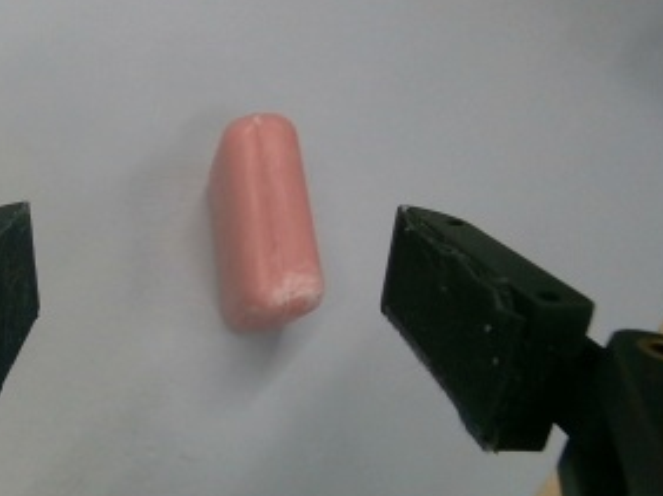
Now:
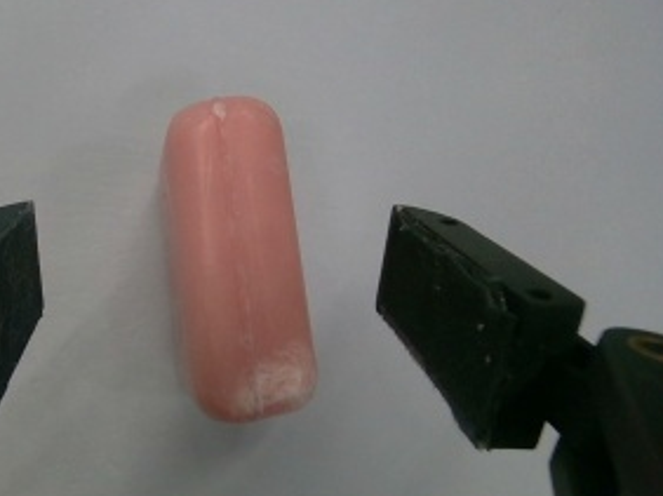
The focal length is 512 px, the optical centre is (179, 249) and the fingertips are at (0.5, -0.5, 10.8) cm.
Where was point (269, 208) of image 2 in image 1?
[289, 206]
